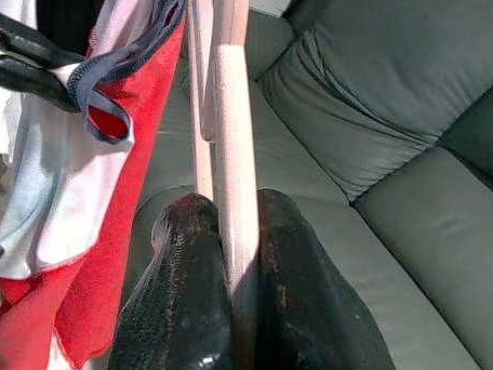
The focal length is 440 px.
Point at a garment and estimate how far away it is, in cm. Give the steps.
Location: (60, 250)
Endpoints: (15, 169), (137, 197)
Span in pixels = sqrt((137 - 15)**2 + (197 - 169)**2) = 125 px
True span ~ 9.8 cm
Depth = focal length * true span / span in pixels = 440 * 9.8 / 125 = 34.5 cm
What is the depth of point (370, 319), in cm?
6.3
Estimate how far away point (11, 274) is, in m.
0.346
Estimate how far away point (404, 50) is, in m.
0.969
